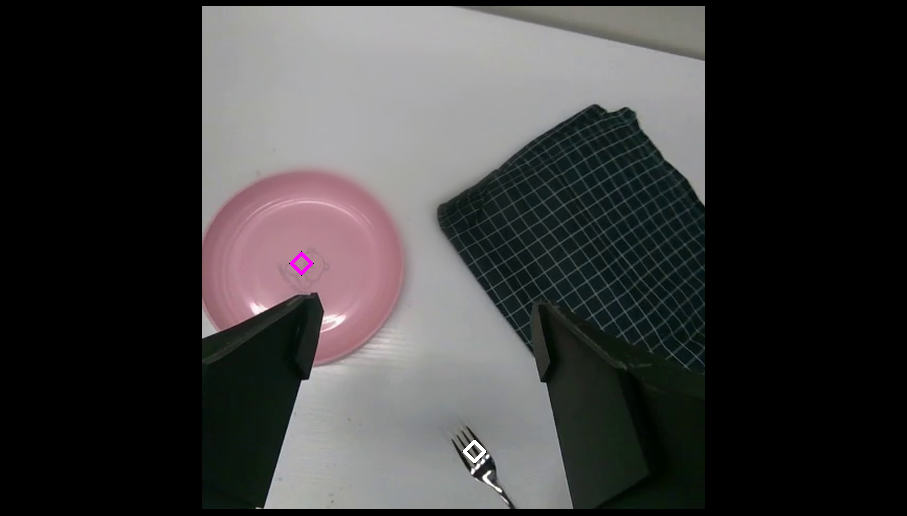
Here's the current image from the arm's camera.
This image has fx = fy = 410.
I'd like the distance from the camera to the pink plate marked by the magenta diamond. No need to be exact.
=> Looks like 43cm.
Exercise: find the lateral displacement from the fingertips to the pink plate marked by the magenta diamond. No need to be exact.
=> Something like 14cm left.
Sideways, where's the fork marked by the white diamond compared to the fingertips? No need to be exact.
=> Probably 4cm right.
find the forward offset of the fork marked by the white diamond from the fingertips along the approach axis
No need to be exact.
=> About 3cm, forward only.
